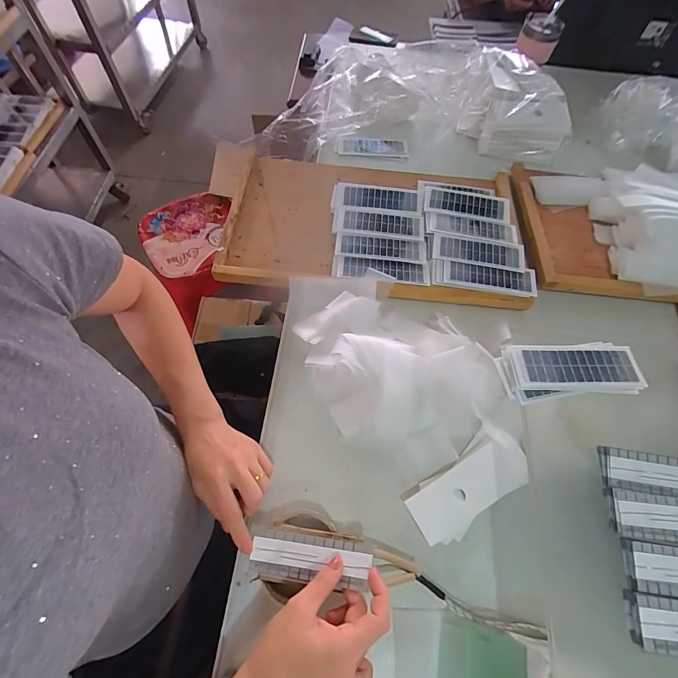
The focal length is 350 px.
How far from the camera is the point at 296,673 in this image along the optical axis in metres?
0.278

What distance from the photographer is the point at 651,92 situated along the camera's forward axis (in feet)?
2.513

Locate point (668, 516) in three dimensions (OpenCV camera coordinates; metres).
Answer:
(0.319, 0.172, 0.338)

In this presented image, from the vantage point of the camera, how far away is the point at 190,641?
0.393 m

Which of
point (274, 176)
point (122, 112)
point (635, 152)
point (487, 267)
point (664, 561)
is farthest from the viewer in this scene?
point (122, 112)

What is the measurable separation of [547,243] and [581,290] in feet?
0.348

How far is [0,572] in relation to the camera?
19.2 centimetres

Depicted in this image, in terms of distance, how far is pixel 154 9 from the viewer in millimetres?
1984

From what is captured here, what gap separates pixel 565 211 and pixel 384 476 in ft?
2.002

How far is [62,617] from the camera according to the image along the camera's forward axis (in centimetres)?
22.1

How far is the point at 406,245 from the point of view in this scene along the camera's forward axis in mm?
571

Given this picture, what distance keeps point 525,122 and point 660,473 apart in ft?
2.151

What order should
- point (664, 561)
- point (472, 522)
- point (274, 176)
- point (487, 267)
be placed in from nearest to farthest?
point (664, 561) < point (472, 522) < point (487, 267) < point (274, 176)

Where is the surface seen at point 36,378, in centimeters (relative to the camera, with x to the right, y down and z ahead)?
(-18.8, 2.4, 21.6)

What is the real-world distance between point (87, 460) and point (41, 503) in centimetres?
3.4

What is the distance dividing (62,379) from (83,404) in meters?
0.022

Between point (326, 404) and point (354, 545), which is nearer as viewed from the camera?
point (354, 545)

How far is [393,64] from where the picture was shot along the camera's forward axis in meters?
0.659

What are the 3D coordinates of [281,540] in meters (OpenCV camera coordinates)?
(-0.060, 0.212, 0.368)

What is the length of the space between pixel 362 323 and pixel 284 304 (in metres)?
0.454

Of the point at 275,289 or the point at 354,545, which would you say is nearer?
the point at 354,545

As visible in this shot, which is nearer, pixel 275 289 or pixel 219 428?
pixel 219 428

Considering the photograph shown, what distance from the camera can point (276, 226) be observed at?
0.630m
